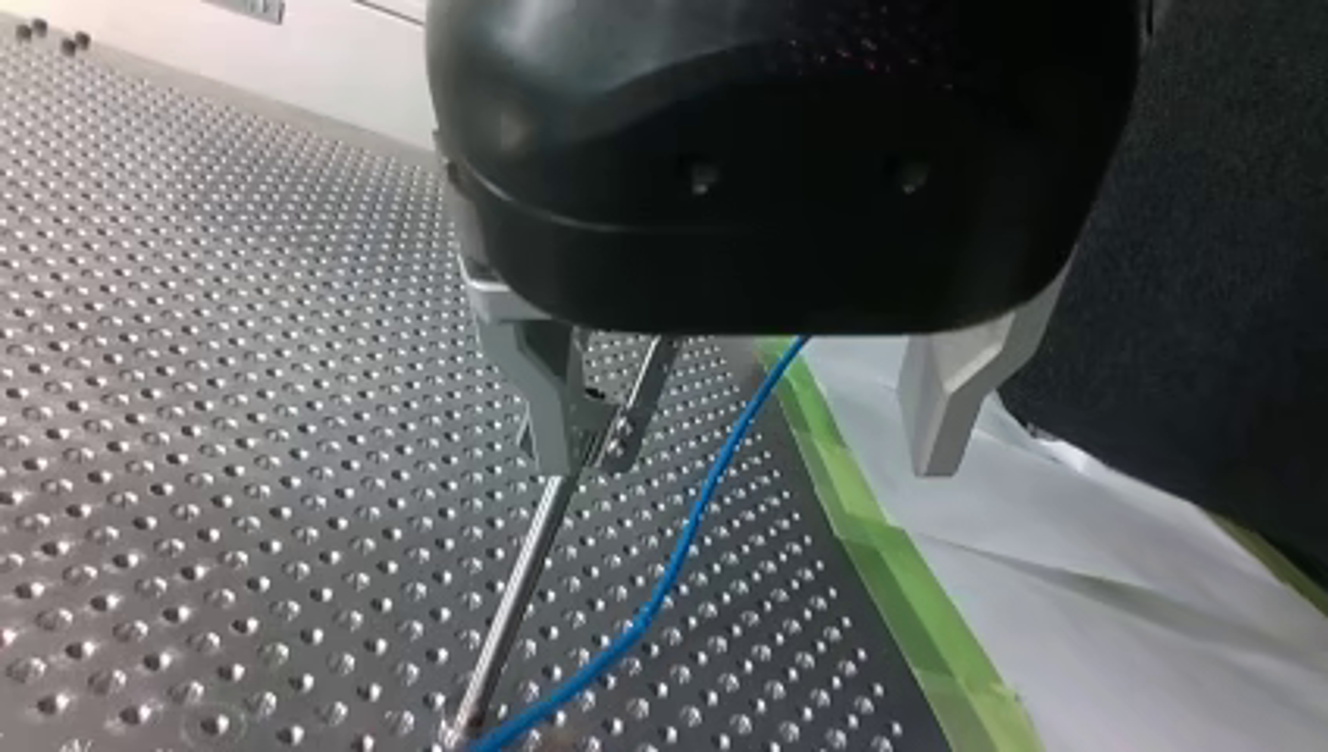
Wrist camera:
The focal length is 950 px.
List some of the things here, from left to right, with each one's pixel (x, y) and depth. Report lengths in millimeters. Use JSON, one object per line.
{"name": "silver metal rod", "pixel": [559, 493], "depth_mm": 254}
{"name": "green tape", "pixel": [972, 706], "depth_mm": 407}
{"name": "white paper sheet", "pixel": [1119, 615], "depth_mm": 547}
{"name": "green tape", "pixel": [1254, 543], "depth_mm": 765}

